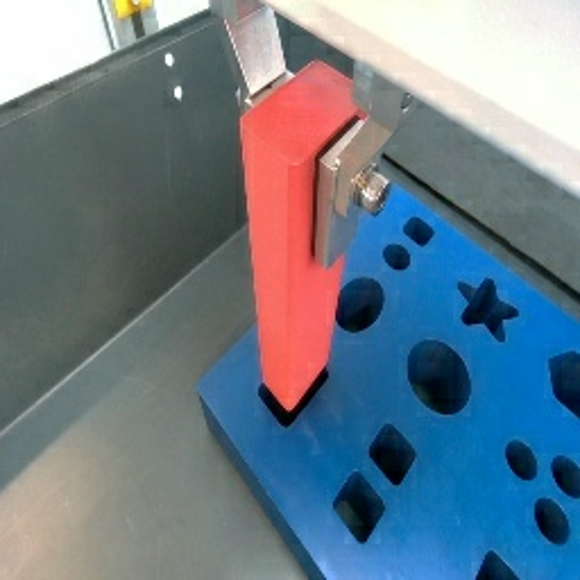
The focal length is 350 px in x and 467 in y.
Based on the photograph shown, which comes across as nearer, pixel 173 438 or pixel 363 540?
pixel 363 540

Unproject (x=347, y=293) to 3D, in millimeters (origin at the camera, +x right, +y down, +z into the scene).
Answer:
(51, 2, 282)

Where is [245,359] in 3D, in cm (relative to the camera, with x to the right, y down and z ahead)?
(-2.6, 3.6, 24.3)

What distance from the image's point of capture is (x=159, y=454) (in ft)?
0.854

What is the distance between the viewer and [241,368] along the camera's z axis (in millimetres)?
239

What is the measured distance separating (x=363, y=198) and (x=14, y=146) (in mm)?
228

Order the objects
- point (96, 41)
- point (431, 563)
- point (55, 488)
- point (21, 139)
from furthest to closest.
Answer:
point (96, 41) > point (55, 488) > point (21, 139) > point (431, 563)

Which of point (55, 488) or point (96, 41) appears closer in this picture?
point (55, 488)

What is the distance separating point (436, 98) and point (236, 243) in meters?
0.299

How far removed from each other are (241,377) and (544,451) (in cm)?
19.3

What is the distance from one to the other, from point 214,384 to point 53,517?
131mm

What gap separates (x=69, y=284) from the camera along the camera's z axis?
267 mm

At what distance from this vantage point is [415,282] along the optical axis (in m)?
0.277

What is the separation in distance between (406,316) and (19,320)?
0.921ft

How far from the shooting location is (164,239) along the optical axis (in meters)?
0.312

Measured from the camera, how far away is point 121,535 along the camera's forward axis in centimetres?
23.4

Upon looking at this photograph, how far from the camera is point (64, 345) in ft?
0.914

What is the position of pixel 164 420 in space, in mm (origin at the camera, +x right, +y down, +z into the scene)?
(-92, 76, 272)

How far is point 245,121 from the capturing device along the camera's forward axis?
0.365ft

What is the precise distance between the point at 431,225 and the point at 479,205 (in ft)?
0.343

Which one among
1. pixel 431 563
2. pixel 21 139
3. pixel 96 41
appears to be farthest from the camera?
pixel 96 41

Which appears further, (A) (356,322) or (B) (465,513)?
(A) (356,322)

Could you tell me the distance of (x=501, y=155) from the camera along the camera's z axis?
36.0 cm
